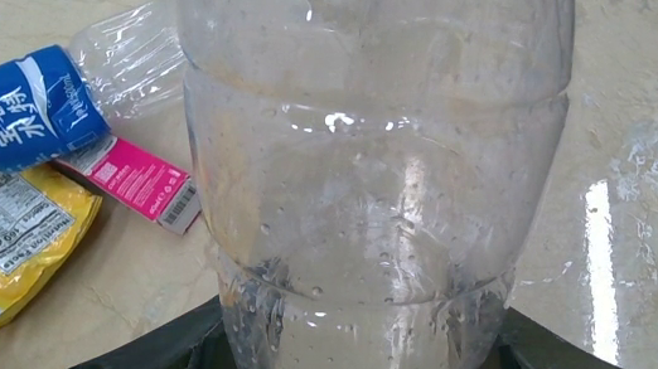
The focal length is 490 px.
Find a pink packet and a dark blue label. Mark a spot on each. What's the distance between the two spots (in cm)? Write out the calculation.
Pink packet: at (159, 190), depth ≈ 31.0 cm
Dark blue label: at (40, 116), depth ≈ 29.8 cm
Gap across the image ≈ 8.2 cm
Depth gap = 31.0 - 29.8 = 1.2 cm
Straight-line distance = sqrt(gap across the image^2 + depth gap^2) = sqrt(8.2^2 + 1.2^2) = 8.3 cm
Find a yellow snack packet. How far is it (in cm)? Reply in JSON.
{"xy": [38, 213], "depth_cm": 32.2}
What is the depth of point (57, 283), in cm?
33.2
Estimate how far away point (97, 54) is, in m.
0.328
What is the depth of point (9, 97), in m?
0.293
